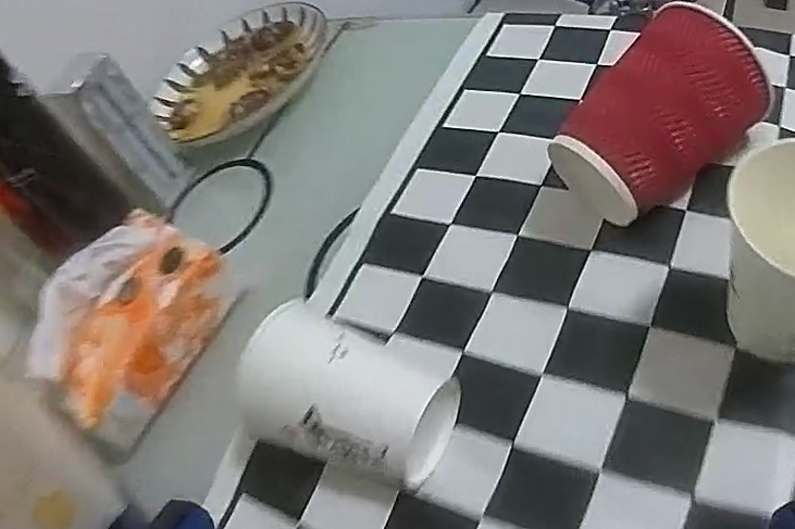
> If the robot must leave behind whichever item appears nearer the bottom of the photo, which of the orange snack packet located at x=136, y=312 or the red ribbed cup located at x=663, y=109 does it take?
the red ribbed cup
> If this photo were cropped to just its right half, would most of the orange snack packet located at x=136, y=312 survive the crop?
no
> Looking through the back of a transparency of this image, is the white cup located at x=348, y=391 on the right or left of the orange snack packet located at x=136, y=312?
left
> Is the left half of the image free of the red ribbed cup located at x=663, y=109?
yes
> If this image were a map with north pointing down, which of the red ribbed cup located at x=663, y=109 or the orange snack packet located at x=136, y=312 would lie further north?
the orange snack packet
> Compared with the white cup located at x=348, y=391, which side edge of the frame is the red ribbed cup located at x=663, y=109 farther from, left or right?
left
